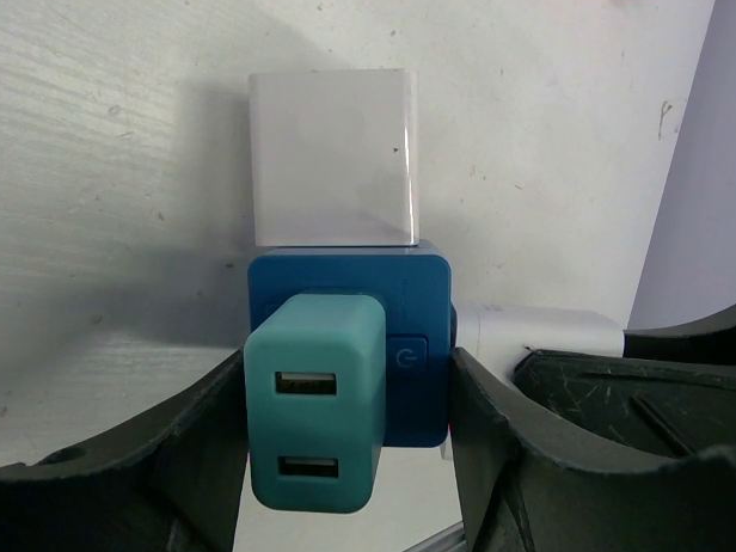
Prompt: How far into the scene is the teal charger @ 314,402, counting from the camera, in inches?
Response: 4.0 inches.

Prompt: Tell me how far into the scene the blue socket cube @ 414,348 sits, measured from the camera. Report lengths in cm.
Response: 13.3 centimetres.

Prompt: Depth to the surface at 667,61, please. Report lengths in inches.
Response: 20.2 inches.

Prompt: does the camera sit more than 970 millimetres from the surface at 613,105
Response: No.

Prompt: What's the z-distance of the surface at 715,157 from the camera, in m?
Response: 0.626 metres.

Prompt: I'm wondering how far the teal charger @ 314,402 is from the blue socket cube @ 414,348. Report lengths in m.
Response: 0.040 metres.

